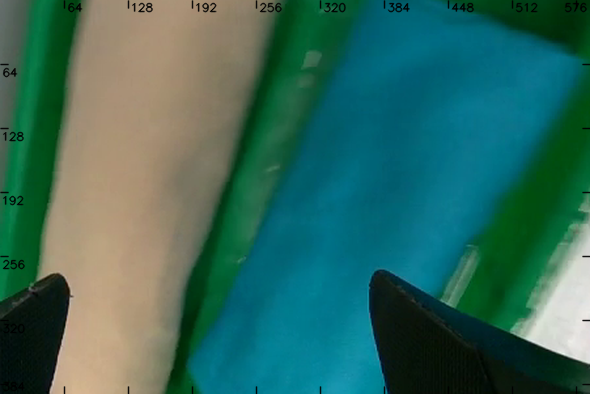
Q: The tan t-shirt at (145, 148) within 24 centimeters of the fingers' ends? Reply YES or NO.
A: YES
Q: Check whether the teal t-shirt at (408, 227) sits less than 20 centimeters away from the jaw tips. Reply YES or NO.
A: YES
